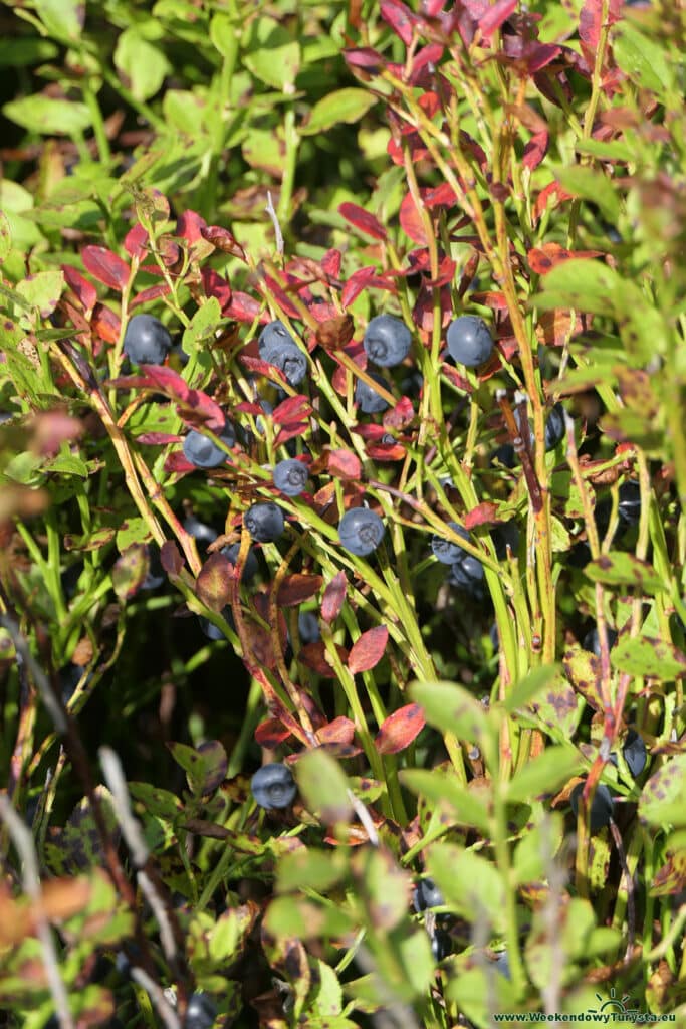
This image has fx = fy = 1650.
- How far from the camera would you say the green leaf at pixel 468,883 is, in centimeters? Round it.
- 26 centimeters
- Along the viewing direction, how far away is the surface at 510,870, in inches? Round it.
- 10 inches
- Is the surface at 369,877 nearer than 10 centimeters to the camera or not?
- nope
